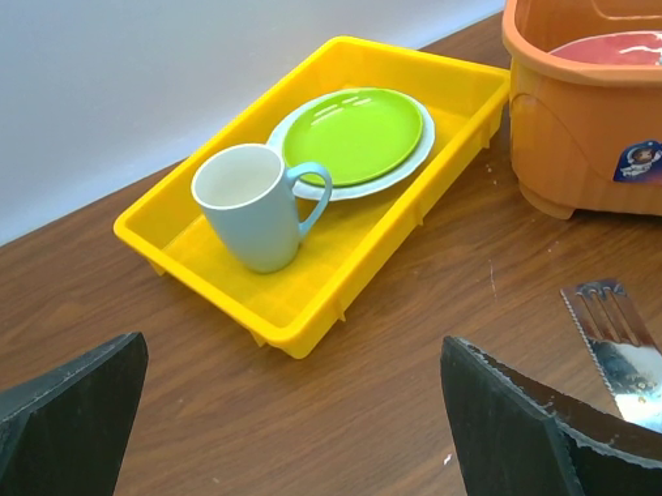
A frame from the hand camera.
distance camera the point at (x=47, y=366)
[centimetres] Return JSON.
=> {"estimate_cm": 47.7}
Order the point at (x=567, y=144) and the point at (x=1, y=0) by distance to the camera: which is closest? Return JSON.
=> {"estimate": "point at (x=567, y=144)"}
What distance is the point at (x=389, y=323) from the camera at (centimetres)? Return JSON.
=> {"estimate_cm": 43.6}
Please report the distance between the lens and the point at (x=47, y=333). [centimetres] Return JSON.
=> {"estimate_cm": 50.4}
